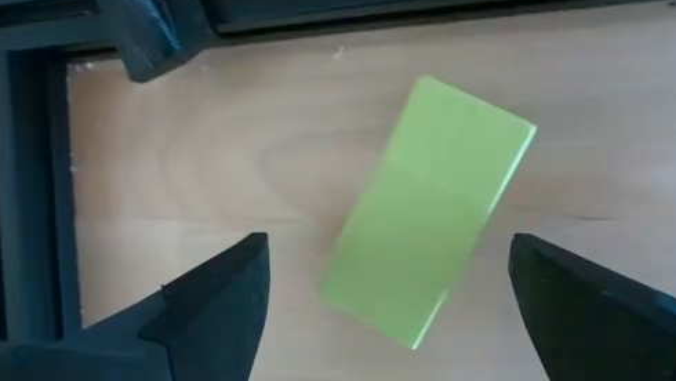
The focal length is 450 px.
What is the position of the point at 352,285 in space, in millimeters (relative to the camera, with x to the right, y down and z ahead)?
(4, 23, 111)

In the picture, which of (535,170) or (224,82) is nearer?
(535,170)

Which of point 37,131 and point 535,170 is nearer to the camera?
point 535,170

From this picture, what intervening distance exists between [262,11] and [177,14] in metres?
0.020

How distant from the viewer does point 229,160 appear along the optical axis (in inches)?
5.12

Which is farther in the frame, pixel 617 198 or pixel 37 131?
pixel 37 131

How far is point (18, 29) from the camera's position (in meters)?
0.126

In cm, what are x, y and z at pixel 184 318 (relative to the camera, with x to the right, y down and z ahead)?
(-2.3, 1.9, 6.6)

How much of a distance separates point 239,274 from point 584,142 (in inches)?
3.32

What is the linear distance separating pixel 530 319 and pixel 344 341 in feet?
0.174

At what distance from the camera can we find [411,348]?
0.109 m

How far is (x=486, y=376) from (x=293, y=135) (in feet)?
0.268

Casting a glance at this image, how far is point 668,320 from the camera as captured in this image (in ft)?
0.211

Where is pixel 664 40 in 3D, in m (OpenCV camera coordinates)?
(0.074, -0.034, 0.099)

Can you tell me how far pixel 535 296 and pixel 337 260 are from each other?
0.046 metres

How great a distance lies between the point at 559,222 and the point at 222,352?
8.2 centimetres

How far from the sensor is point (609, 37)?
102mm

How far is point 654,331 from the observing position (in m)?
0.061

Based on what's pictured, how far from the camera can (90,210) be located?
0.475 ft

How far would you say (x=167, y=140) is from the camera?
0.443ft

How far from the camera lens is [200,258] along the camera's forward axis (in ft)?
0.444
